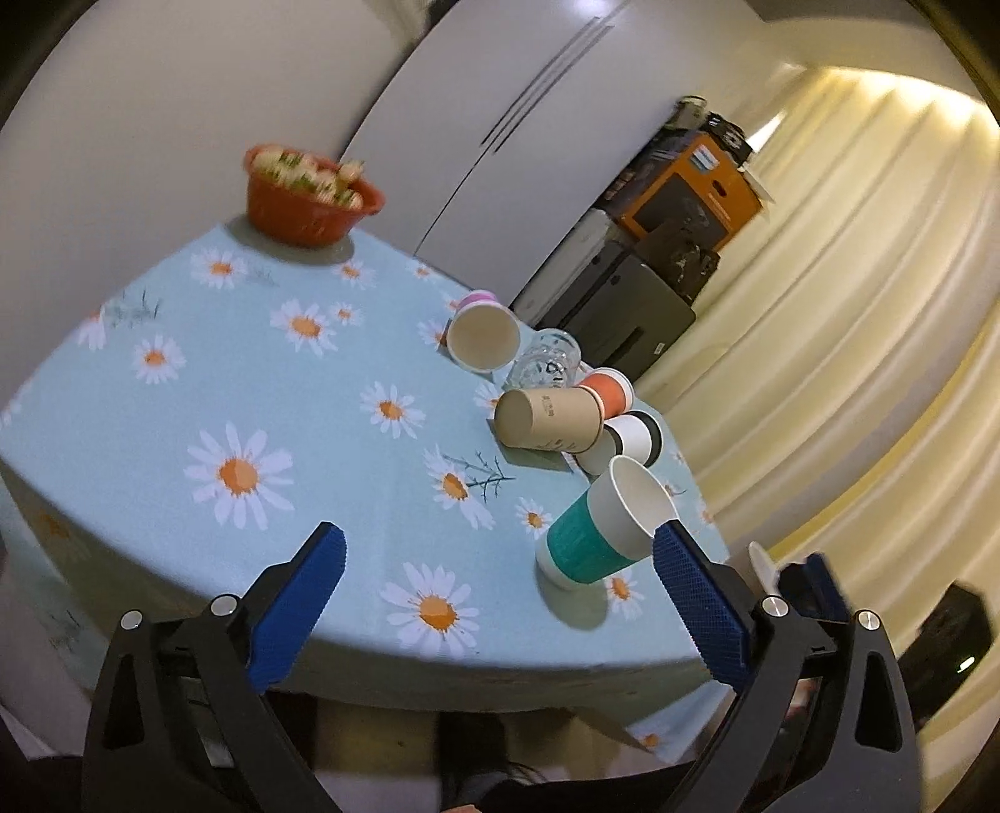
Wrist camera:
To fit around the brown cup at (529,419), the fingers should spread 5 centimeters.
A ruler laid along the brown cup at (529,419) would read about 10 centimeters.
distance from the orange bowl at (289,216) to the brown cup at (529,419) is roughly 31 centimeters
